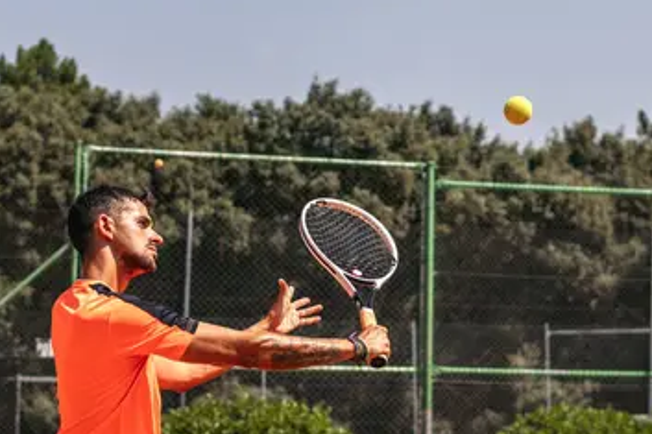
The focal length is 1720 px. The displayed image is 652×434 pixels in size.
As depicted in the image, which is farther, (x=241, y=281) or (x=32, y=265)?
(x=32, y=265)

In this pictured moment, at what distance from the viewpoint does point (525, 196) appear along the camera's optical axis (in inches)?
1111

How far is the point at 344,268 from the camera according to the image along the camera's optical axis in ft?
19.2

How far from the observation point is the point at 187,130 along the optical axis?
34.5 m

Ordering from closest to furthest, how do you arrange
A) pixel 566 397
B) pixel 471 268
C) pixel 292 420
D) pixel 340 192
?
pixel 292 420
pixel 471 268
pixel 566 397
pixel 340 192

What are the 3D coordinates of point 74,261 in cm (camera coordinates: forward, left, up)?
(1347, 197, -35)

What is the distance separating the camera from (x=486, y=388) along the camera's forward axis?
1900 cm

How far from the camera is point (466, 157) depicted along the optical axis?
33788mm

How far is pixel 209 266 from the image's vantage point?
1815 cm

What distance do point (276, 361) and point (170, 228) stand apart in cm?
1605

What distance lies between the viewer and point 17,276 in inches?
898

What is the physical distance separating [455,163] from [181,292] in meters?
15.8

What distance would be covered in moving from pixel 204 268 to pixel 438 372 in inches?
204

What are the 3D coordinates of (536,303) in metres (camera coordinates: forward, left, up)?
(19.07, -2.33, -0.96)

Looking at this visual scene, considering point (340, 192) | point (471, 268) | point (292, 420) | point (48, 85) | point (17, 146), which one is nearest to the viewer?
point (292, 420)

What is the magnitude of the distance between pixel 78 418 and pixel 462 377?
14446mm

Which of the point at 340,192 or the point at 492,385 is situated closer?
the point at 492,385

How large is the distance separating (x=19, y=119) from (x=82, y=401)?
2913 cm

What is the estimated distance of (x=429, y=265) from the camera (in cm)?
1367

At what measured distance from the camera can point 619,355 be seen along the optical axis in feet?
66.2

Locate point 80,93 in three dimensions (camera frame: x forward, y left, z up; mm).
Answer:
(37722, 5388, 2714)

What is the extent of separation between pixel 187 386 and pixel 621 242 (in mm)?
16557
